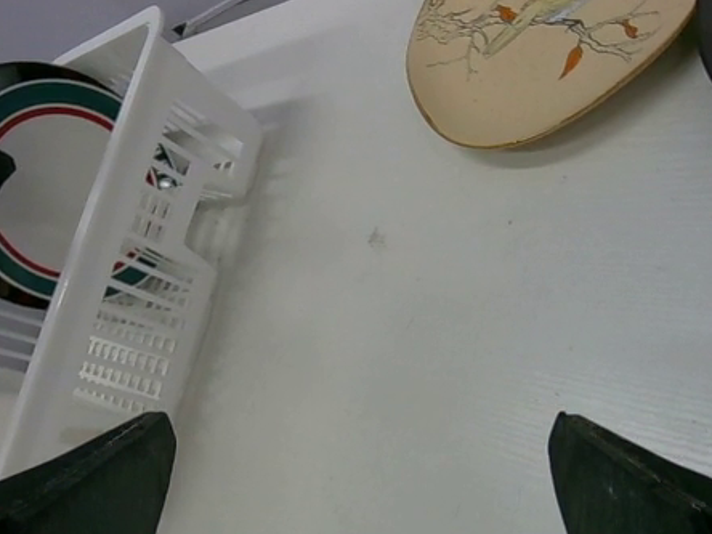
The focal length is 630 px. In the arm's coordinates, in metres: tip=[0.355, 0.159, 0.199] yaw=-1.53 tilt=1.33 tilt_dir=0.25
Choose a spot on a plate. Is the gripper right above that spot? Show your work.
Plate: pixel (525, 42)
Going straight down, the gripper lands at: (634, 512)
Error right in the picture ≈ -0.015 m
Error up in the picture ≈ 0.293 m
Picture right, in the arm's axes = (cos(yaw), sin(yaw)) = (cos(-1.53), sin(-1.53)) = (0.041, -0.999)
Picture up, in the arm's axes = (-sin(yaw), cos(yaw)) = (0.999, 0.041)
Move = error right × picture right + error up × picture up = -0.015 × (0.041, -0.999) + 0.293 × (0.999, 0.041) = (0.292, 0.027) m
Target = tip + move = (0.355, 0.159) + (0.292, 0.027) = (0.647, 0.186) m
Distance to move = √(0.292² + 0.027²) = 0.293 m
Lined up (within 0.02 m)? 0.293 ≥ 0.02, so no
